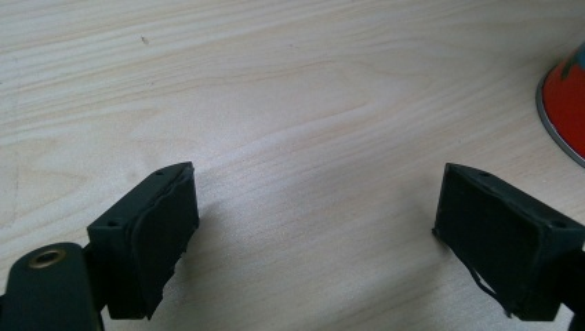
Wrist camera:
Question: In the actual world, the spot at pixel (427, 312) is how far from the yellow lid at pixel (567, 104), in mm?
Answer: roughly 98 millimeters

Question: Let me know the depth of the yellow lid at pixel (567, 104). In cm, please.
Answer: roughly 11.5 centimeters

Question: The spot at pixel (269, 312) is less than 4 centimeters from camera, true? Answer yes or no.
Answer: no

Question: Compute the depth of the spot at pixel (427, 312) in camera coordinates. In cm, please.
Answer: roughly 9.1 centimeters

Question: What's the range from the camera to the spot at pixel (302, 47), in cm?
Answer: roughly 14.3 centimeters

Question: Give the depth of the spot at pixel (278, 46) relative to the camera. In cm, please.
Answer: roughly 14.4 centimeters

